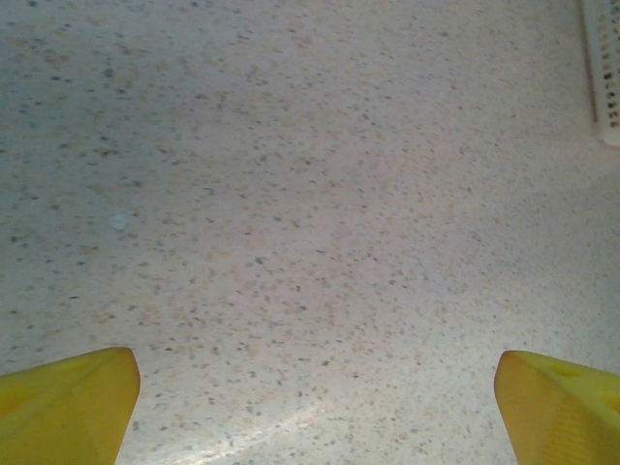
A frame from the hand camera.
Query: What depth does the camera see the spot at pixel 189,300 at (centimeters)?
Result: About 18.7 centimeters
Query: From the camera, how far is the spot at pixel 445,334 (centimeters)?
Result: About 27.4 centimeters
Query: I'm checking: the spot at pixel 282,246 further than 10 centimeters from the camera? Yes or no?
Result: Yes
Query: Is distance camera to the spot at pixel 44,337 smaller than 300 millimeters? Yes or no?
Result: Yes
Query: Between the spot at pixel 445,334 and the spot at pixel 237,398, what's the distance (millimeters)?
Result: About 158 millimeters
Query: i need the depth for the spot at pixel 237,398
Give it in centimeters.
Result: About 19.5 centimeters
